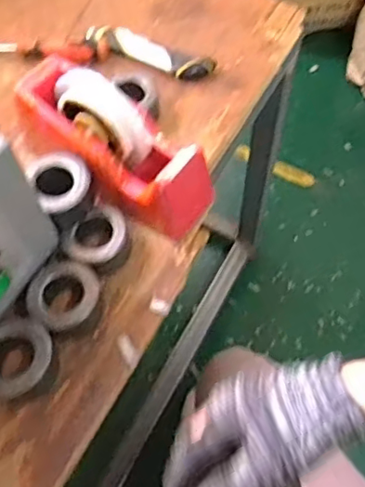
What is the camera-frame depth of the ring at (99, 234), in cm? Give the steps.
Opposite edges: (62, 241), (130, 241)
Actual span across the view ≈ 6.5 cm
Span in pixels = 130 - 62 = 68 px
Focal length ≈ 580 px
Depth = focal length · actual span / span in pixels = 580 · 6.5 / 68 = 55.4 cm
